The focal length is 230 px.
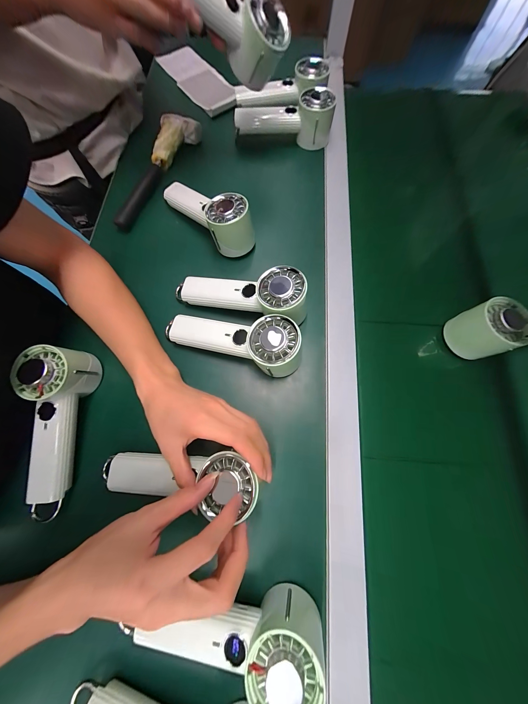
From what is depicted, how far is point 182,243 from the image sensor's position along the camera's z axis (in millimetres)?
451

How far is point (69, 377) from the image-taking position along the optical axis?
0.268 m

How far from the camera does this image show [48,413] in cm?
26.8

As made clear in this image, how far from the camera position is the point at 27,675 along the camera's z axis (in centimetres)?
35.4

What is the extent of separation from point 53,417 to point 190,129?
51.7cm

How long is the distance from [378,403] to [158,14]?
581 mm

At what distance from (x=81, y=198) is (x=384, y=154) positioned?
970 millimetres

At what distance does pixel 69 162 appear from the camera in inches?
15.64

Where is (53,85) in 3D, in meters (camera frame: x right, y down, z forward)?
(-0.292, -0.371, 0.317)

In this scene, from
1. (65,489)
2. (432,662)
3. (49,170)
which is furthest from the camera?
(432,662)

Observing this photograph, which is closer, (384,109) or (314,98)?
(314,98)

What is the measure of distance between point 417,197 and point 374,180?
0.785 ft

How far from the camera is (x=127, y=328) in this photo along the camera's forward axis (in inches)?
11.02

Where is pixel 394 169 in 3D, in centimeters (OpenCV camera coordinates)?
(50.4, -70.1, 87.8)

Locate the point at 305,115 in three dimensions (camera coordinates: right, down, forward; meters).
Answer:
(0.072, -0.410, 0.396)

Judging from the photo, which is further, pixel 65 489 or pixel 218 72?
pixel 218 72

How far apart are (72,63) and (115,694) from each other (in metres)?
0.725

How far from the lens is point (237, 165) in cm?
47.6

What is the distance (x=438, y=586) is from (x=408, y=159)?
4.201ft

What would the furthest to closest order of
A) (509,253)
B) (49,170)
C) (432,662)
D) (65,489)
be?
(509,253) > (432,662) > (49,170) > (65,489)

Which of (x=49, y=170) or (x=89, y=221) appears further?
(x=89, y=221)

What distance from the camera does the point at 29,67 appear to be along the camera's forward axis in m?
0.294

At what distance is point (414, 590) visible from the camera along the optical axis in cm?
54.0
